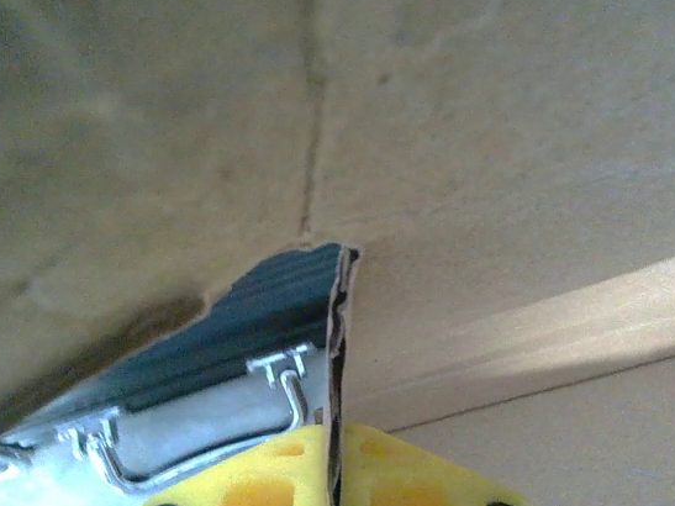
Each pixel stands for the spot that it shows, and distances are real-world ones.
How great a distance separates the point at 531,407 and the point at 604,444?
0.04 m

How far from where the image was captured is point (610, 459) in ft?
0.76

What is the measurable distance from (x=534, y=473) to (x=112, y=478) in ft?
0.67

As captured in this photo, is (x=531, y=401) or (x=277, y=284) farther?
(x=531, y=401)

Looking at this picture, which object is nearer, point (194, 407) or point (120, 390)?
point (120, 390)

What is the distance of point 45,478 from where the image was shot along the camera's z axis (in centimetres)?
23.9

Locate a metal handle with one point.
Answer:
(204, 462)

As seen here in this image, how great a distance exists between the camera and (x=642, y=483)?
0.22 metres

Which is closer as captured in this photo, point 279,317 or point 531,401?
point 279,317

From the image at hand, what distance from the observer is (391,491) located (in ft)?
0.23

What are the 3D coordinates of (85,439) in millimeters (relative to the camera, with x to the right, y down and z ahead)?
(-119, 88, 222)

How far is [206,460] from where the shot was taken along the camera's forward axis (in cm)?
23.7

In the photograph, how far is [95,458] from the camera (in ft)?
0.73

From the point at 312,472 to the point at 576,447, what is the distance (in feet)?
0.70

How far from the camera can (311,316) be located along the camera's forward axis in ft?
0.72

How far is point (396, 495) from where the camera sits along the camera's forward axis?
0.233 feet

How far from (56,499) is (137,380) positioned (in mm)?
91

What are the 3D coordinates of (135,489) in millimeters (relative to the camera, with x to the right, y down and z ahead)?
(-99, 116, 231)
